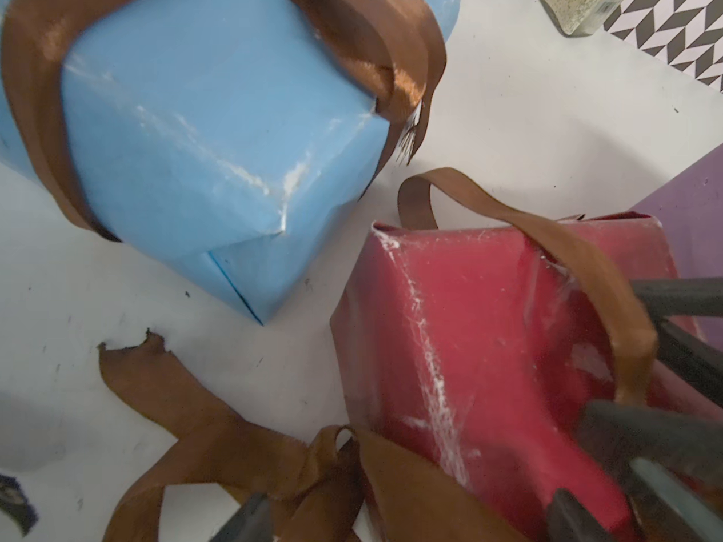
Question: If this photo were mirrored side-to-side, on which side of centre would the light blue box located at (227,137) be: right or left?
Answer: right

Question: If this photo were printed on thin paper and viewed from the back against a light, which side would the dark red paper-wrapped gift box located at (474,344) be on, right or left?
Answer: left

